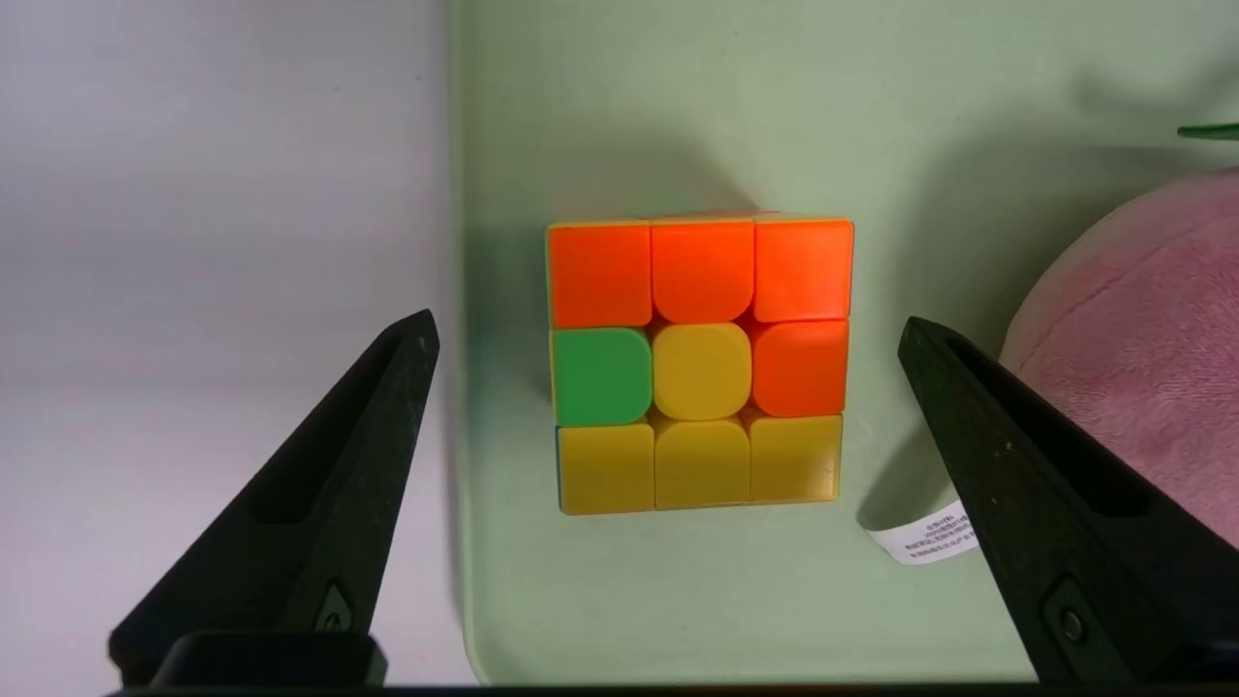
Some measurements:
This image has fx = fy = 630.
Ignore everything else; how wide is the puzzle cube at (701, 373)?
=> 5.6cm
